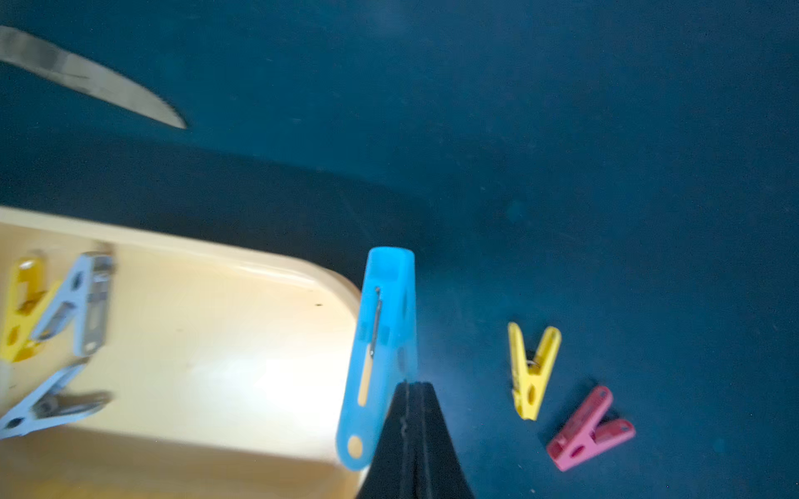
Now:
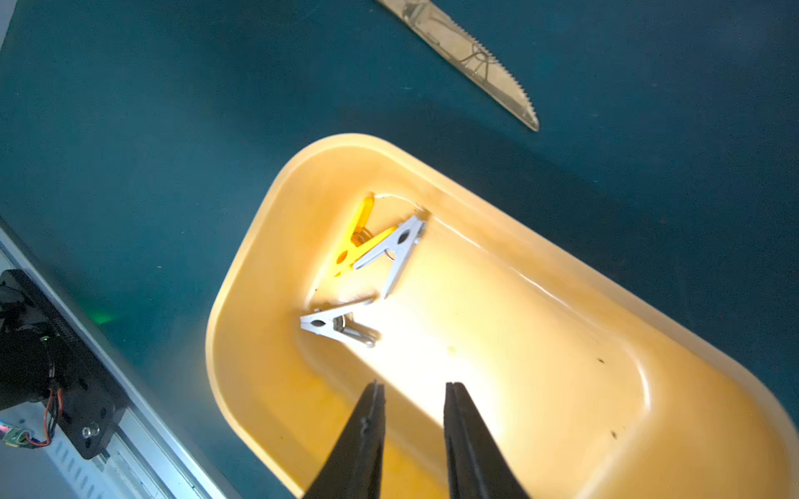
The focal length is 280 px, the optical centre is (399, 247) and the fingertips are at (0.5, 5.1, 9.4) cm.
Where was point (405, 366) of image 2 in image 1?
[151, 408]
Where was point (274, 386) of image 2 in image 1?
out of view
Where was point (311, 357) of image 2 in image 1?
[29, 463]
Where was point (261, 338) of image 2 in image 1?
out of view
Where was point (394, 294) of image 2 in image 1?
[109, 341]
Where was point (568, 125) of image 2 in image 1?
[215, 115]
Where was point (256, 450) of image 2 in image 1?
out of view
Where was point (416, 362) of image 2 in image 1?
[160, 397]
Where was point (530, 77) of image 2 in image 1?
[160, 80]
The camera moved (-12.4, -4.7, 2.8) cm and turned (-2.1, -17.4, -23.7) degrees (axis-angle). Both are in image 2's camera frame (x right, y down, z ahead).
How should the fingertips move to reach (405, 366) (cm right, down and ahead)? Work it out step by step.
Same point in image 1: (151, 408)
Lens distortion: small
With the camera's turn undone = (151, 408) rotated by (2.1, 17.4, 23.7) degrees = (244, 291)
Parallax in x = 244 - 405 = -161 px
Pixels from centre = 244 - 399 = -155 px
Depth = (focal length · move right - pixels from centre · move ahead) / parallax = (280 · (-12.4) - (-155) · 2.8) / (-161) = (-3472 - (-434)) / (-161) = -3038 / (-161) = 18.9 cm
Right of the camera ≈ 0.4 cm
Down from the camera ≈ 7.5 cm
Offset = (right, down, depth) - fingertips = (0.4, 7.5, 18.9) - (0.5, 5.1, 9.4) = (-0.1, 2.4, 9.5) cm
Between the fingers? no
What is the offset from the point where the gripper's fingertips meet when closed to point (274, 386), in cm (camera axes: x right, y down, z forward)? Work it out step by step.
Same point in image 1: out of view, so can't triangulate
Depth by eye ≈ 17.4 cm
Right of the camera ≈ -7.8 cm
Down from the camera ≈ 8.1 cm
Offset = (right, down, depth) - fingertips = (-7.8, 8.1, 17.4) - (0.5, 5.1, 9.4) = (-8.3, 3.0, 8.0) cm
Between the fingers? no
